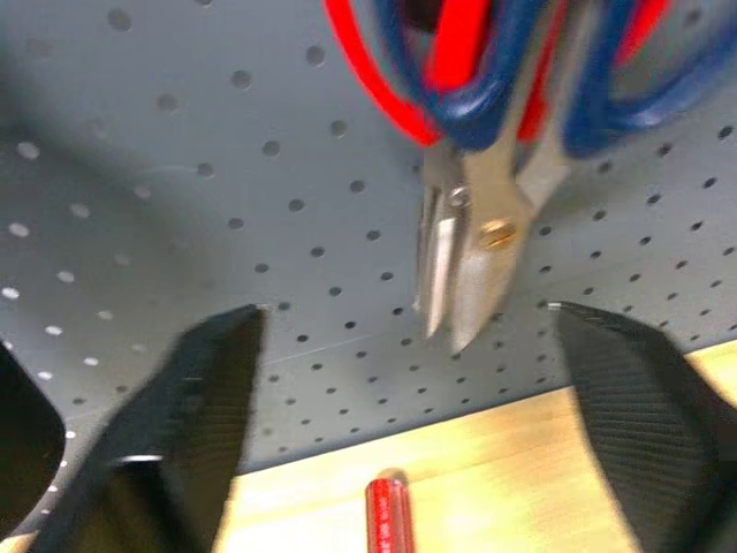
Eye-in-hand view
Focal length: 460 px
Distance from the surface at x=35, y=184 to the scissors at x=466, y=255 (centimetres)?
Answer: Approximately 14.6 cm.
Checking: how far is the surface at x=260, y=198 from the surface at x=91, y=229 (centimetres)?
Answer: Approximately 6.3 cm.
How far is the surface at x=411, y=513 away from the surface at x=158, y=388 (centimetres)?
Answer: Approximately 22.3 cm.
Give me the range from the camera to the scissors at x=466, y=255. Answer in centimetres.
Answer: Approximately 13.9 cm.
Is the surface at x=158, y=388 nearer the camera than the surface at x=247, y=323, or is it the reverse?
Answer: The surface at x=158, y=388.
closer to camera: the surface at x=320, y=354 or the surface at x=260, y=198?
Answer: The surface at x=260, y=198.
